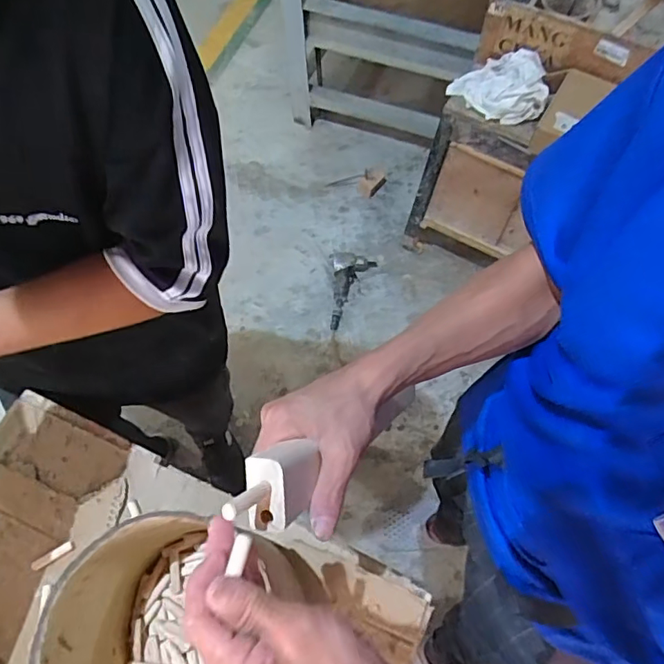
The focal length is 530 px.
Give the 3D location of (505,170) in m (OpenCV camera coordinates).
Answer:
(0.405, -0.378, 1.246)

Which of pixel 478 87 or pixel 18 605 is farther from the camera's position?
pixel 478 87

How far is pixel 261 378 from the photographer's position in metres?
1.512

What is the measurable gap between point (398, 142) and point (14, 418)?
1465 millimetres

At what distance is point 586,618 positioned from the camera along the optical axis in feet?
1.413

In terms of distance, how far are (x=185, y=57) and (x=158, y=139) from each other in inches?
2.45

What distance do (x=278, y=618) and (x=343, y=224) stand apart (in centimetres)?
152.2

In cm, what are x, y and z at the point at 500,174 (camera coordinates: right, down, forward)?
(40.2, -37.6, 127.3)

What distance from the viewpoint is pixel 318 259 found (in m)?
1.669

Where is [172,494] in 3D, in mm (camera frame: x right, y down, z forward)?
(-203, 208, 680)

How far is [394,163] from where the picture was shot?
1782 millimetres

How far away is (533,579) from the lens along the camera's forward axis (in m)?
0.529

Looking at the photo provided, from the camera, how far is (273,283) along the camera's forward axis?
166.5cm

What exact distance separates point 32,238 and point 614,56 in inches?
45.15

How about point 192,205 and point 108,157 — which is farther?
point 192,205

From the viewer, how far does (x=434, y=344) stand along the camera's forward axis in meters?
0.447

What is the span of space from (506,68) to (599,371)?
105.8cm

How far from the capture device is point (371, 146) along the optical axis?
180.7cm

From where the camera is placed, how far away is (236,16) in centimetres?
208.1

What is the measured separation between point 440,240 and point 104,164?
1.253 meters

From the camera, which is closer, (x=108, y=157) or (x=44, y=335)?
(x=108, y=157)

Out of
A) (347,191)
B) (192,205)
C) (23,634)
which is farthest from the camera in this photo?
(347,191)

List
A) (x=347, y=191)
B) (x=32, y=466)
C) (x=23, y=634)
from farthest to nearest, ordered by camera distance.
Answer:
(x=347, y=191), (x=32, y=466), (x=23, y=634)
